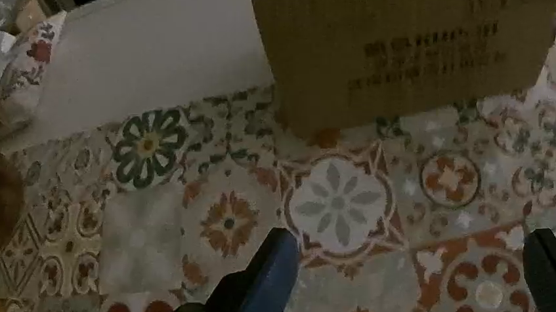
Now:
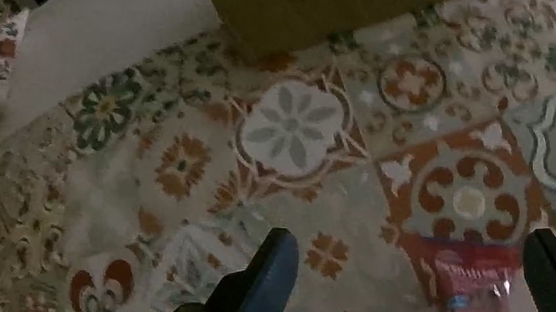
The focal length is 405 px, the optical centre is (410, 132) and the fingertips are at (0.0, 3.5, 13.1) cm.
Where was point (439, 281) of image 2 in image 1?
out of view
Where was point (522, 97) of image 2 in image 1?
[545, 204]
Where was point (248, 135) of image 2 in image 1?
[296, 206]
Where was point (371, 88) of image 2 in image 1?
[414, 179]
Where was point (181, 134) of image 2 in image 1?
[228, 191]
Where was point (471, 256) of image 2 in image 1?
out of view
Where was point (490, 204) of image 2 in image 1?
[505, 298]
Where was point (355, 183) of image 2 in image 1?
[392, 267]
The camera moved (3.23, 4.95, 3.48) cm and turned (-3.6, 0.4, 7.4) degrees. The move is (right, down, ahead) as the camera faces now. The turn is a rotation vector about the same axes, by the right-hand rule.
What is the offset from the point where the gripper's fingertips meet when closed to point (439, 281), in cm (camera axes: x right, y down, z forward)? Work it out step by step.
Same point in image 1: out of view, so can't triangulate
Depth ≈ 20.2 cm
Right of the camera ≈ 1.5 cm
Down from the camera ≈ 7.9 cm
From the fingertips = (right, down, depth) - fingertips = (1.5, 7.9, 20.2) - (0.0, 3.5, 13.1) = (1.5, 4.4, 7.1) cm
Between the fingers? no
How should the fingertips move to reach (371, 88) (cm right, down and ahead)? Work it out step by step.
Same point in image 1: (414, 179)
Lens distortion: small
Corrected for the turn = (414, 179) rotated by (3.6, -0.4, -7.4) degrees = (416, 153)
Shift in y = 153 - 88 = 65 px
Pixels from centre = 153 - 132 = 21 px
Depth = (focal length × move down - pixels from centre × move ahead) / shift = (405 × 4.95 - 21 × 3.48) / 65 = (2004.75 - 73.08) / 65 = 1931.67 / 65 = 29.7 cm
Right of the camera = (x - centre x) × depth / focal length = (371 - 410) × 29.7 / 405 = -2.9 cm
Down from the camera = (y - centre y) × depth / focal length = (88 - 132) × 29.7 / 405 = -3.2 cm
From the fingertips = (right, down, depth) - fingertips = (-2.9, -3.2, 29.7) - (0.0, 3.5, 13.1) = (-2.9, -6.7, 16.6) cm
Between the fingers? no
